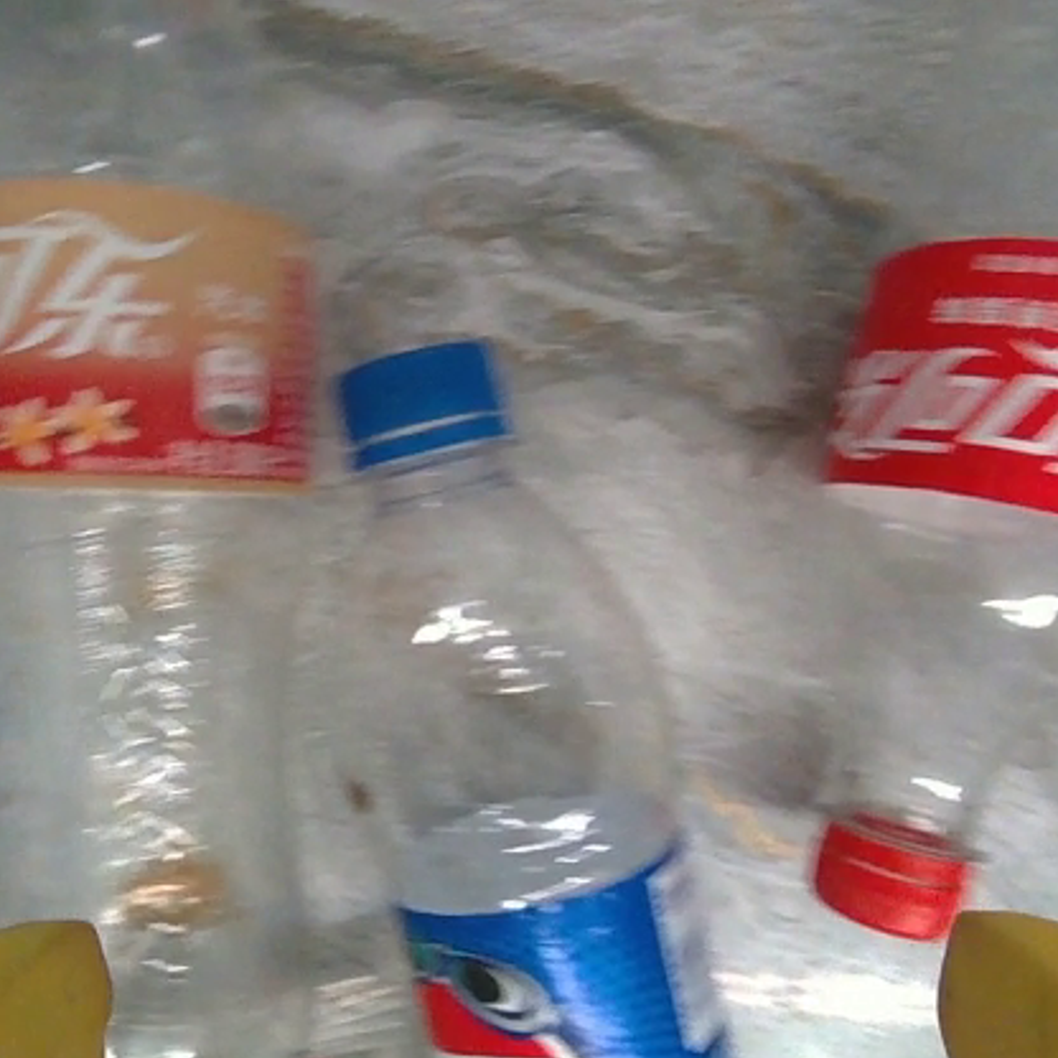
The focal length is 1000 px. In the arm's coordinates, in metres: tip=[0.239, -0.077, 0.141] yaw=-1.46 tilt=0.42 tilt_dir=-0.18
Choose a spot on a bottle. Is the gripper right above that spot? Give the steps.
Bottle: pixel (507, 731)
Where the gripper would land: (461, 786)
Offset right in the image: about 0.008 m
Offset up in the image: about 0.008 m
Image right, in the arm's axes = (cos(yaw), sin(yaw)) = (cos(-1.46), sin(-1.46)) = (0.111, -0.994)
Image up, in the arm's axes = (-sin(yaw), cos(yaw)) = (0.994, 0.111)
Move = offset right * image right + offset up * image up = 0.008 * (0.111, -0.994) + 0.008 * (0.994, 0.111) = (0.009, -0.007) m
Target = tip + move = (0.239, -0.077) + (0.009, -0.007) = (0.248, -0.084) m
Distance to move = sqrt(0.009^2 + (-0.007)^2) = 0.011 m
Lined up (within 0.02 m)? 0.011 < 0.02, so yes
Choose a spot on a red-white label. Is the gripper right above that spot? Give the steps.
Red-white label: pixel (1028, 370)
Where the gripper would land: (461, 786)
Offset right in the image: about 0.095 m
Offset up in the image: about 0.070 m
Image right, in the arm's axes = (cos(yaw), sin(yaw)) = (cos(-1.46), sin(-1.46)) = (0.111, -0.994)
Image up, in the arm's axes = (-sin(yaw), cos(yaw)) = (0.994, 0.111)
Move = offset right * image right + offset up * image up = 0.095 * (0.111, -0.994) + 0.070 * (0.994, 0.111) = (0.080, -0.087) m
Target = tip + move = (0.239, -0.077) + (0.080, -0.087) = (0.319, -0.164) m
Distance to move = sqrt(0.080^2 + (-0.087)^2) = 0.118 m
Lined up (within 0.02 m)? 0.118 >= 0.02, so no
